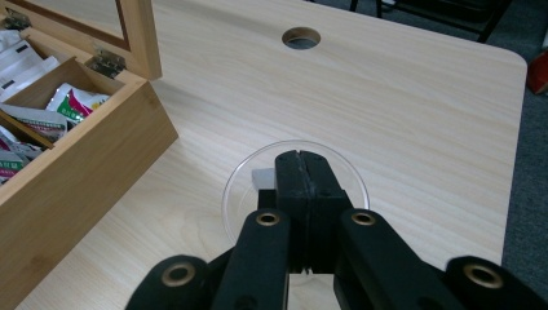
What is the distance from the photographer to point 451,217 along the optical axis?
221 millimetres

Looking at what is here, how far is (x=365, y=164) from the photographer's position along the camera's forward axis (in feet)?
0.83

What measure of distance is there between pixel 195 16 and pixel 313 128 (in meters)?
0.26

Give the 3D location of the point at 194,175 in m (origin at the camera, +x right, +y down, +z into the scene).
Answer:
(-0.072, 0.019, 0.257)

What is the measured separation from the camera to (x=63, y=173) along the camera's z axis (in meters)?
0.19

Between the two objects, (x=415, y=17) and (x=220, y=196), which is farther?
(x=415, y=17)

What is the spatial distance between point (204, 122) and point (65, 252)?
162 mm

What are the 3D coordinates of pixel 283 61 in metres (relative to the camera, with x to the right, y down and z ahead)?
(0.012, -0.112, 0.338)

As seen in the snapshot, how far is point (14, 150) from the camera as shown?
0.18 meters

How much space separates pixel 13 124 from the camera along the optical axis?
211mm

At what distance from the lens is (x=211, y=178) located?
0.832 feet

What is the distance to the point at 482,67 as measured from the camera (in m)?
0.32

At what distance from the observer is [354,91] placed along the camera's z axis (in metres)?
0.30

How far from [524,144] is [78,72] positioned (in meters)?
1.31

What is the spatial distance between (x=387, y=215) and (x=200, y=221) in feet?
0.49

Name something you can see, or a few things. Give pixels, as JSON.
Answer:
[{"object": "clear plastic cup", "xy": [241, 177]}]

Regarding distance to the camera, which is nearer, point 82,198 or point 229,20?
point 82,198

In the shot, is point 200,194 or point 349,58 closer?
point 200,194
